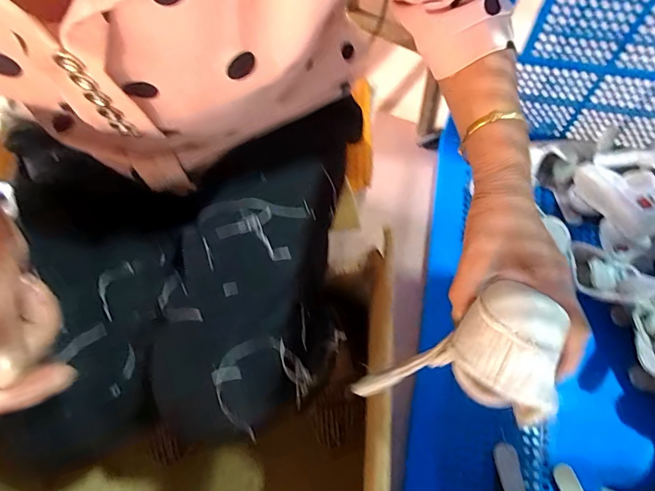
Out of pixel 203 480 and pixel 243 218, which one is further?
pixel 203 480

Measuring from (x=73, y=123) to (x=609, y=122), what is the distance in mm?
760

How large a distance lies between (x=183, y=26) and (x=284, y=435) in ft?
1.981

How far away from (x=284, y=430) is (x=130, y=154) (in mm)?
482

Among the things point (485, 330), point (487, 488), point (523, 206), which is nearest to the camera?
point (485, 330)

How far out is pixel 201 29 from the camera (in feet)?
0.692

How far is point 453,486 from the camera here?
22.51 inches

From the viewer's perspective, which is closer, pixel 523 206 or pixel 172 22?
pixel 172 22

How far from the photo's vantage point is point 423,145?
847 mm

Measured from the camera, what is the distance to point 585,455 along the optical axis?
581 millimetres

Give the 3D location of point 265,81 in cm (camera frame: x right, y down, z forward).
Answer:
(-3.6, -9.7, 25.5)

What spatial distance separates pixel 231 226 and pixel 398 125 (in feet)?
2.019

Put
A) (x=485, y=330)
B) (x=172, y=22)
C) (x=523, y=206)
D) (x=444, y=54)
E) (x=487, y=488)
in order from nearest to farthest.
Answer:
(x=172, y=22) < (x=485, y=330) < (x=523, y=206) < (x=444, y=54) < (x=487, y=488)

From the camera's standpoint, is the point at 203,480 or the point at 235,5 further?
the point at 203,480

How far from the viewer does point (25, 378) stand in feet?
0.687

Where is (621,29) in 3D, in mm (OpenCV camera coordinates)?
(399, -293, 548)

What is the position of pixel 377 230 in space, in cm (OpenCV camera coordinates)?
(9.5, -2.8, 78.9)

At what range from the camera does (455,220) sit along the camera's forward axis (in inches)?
29.46

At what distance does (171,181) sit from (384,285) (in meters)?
0.225

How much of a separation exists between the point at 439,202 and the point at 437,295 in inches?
7.20

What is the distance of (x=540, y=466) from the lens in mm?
589

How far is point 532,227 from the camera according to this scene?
0.934ft

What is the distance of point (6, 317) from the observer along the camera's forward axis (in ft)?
0.706
